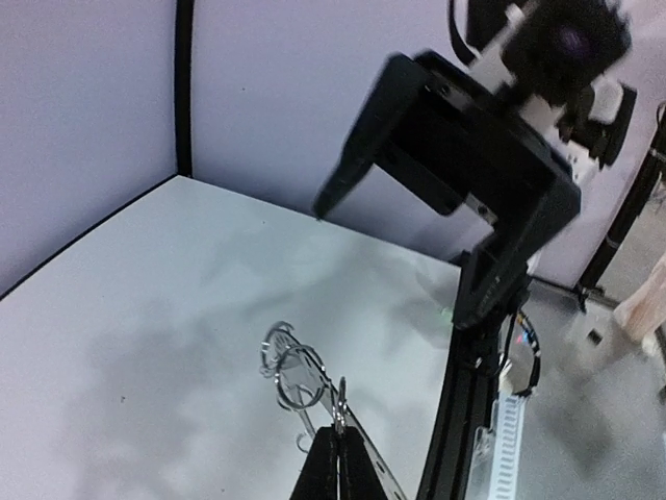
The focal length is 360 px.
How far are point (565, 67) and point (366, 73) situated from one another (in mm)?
564

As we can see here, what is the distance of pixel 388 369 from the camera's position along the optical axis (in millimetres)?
475

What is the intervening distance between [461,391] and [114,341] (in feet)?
1.63

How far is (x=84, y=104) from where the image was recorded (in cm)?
52.4

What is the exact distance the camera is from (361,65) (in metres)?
0.60

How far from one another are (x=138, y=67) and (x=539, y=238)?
2.535ft

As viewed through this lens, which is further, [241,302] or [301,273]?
[301,273]

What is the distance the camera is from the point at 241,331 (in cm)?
49.4

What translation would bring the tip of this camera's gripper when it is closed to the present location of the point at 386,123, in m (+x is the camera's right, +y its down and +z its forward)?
(0.022, -0.104, 0.041)

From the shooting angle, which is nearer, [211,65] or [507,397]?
[507,397]

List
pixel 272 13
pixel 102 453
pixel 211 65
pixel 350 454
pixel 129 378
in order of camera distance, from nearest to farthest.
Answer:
pixel 350 454
pixel 102 453
pixel 129 378
pixel 272 13
pixel 211 65

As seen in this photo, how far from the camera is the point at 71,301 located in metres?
0.47

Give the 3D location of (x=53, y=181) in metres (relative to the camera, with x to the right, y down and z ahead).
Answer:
(-0.503, -0.129, 0.519)

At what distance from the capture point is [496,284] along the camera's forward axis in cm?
12.5

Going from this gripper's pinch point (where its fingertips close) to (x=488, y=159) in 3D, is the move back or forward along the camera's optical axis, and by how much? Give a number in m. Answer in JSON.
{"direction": "forward", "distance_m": 0.062}

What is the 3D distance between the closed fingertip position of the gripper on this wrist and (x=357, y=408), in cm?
36.0

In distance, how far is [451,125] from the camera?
156 millimetres

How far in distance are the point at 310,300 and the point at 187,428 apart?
0.28 metres

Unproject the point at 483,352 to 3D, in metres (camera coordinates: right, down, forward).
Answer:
(0.240, 0.154, 0.493)

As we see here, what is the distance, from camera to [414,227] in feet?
2.42

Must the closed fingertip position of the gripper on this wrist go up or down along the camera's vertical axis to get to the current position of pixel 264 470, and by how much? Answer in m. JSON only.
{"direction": "down", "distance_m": 0.187}

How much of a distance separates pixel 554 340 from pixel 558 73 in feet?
1.94

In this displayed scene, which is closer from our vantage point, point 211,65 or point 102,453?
point 102,453

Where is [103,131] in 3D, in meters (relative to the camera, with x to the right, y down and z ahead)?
(-0.444, -0.239, 0.593)

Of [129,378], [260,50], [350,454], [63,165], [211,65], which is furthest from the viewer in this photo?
[211,65]

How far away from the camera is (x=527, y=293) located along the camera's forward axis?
45.2 cm

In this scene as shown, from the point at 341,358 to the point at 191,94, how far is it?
0.69 metres
